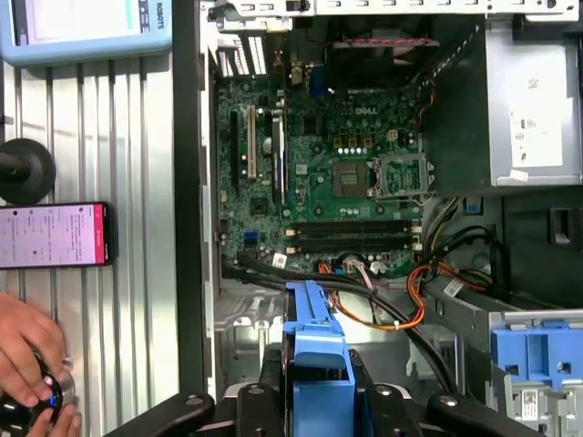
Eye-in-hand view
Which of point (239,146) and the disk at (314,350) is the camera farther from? point (239,146)
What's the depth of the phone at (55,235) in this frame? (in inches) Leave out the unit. 17.3
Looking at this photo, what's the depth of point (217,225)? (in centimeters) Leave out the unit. 42.9
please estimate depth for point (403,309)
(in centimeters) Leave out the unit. 44.4
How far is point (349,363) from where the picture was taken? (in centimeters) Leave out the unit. 13.0
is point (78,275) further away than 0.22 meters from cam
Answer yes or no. Yes.
